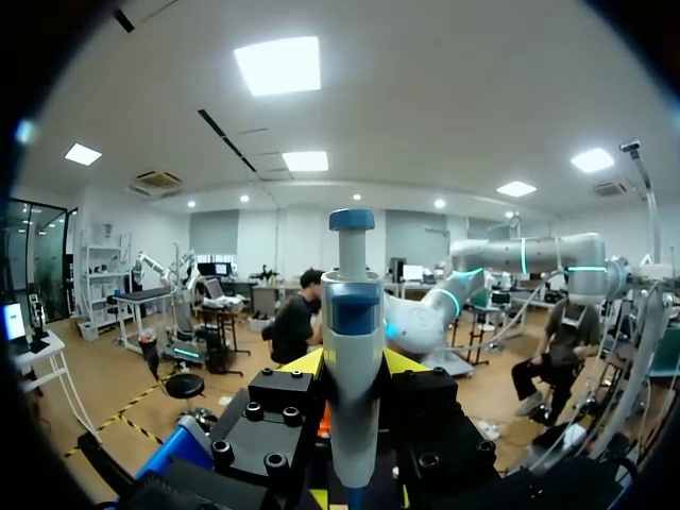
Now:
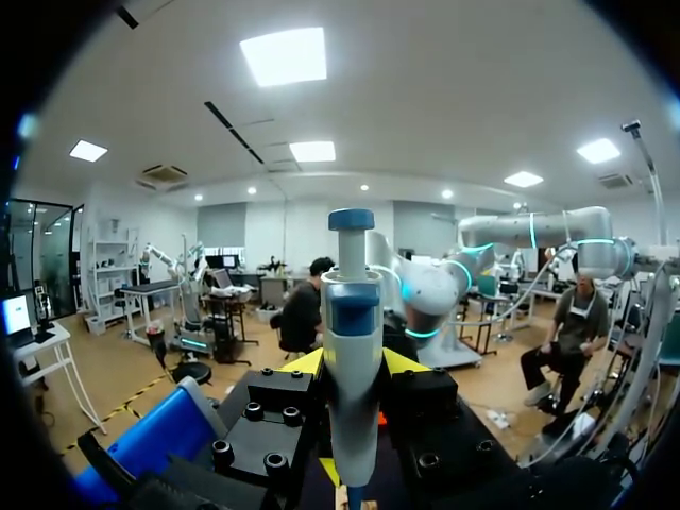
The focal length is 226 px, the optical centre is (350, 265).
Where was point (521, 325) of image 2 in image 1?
[513, 334]
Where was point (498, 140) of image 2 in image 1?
[492, 151]
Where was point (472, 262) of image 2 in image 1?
[461, 288]
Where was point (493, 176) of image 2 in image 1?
[486, 186]
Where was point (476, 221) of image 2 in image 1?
[467, 246]
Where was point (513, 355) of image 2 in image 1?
[505, 365]
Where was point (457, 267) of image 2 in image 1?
[446, 296]
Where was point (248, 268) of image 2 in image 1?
[240, 276]
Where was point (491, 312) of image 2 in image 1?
[483, 321]
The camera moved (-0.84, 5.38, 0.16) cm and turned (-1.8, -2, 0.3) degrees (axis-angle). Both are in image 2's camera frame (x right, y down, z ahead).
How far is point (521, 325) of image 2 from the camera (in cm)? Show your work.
Same point in image 1: (513, 334)
Lens distortion: too large to triangulate
Depth by eye ≈ 301.7 cm
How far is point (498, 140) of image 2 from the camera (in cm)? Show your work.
Same point in image 1: (492, 151)
Lens distortion: too large to triangulate
Depth by eye ≈ 206.9 cm
